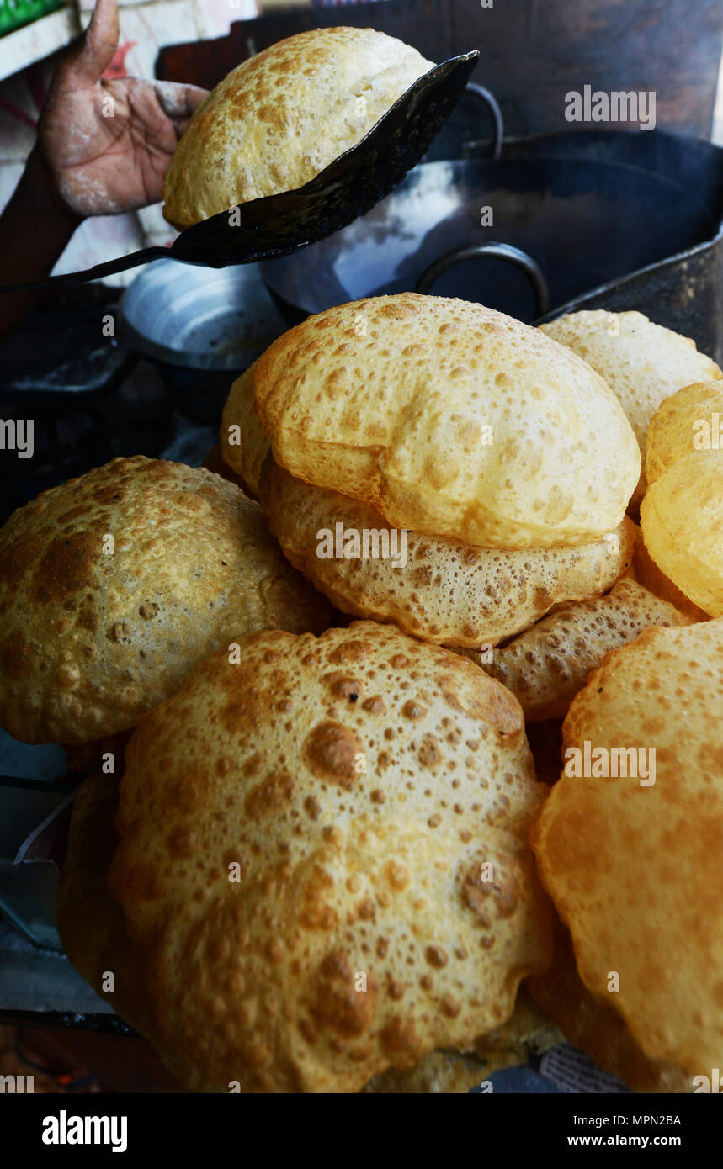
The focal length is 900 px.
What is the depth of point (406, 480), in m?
0.354
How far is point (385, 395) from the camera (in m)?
0.356
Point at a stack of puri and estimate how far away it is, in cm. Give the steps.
Position in the image: (467, 477)
Opposite edges: (257, 365), (702, 614)
Span in the image = √((702 - 257)² + (614 - 365)²) = 510 px
True span ≈ 21.4 cm
Depth = focal length × true span / span in the image = 900 × 21.4 / 510 = 37.8 cm
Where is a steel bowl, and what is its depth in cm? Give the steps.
Position in the image: (199, 327)
Opposite edges: (125, 291), (257, 357)
Span in the image = √((257 - 125)² + (357 - 291)²) = 148 px
True span ≈ 14.6 cm
Depth = focal length × true span / span in the image = 900 × 14.6 / 148 = 88.8 cm
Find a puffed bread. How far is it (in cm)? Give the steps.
Position in the image: (327, 860)
Opposite edges: (254, 1088), (398, 632)
Span in the image = √((398 - 254)² + (1088 - 632)²) = 478 px
True span ≈ 17.3 cm
Depth = focal length × true span / span in the image = 900 × 17.3 / 478 = 32.6 cm
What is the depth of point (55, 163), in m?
0.786
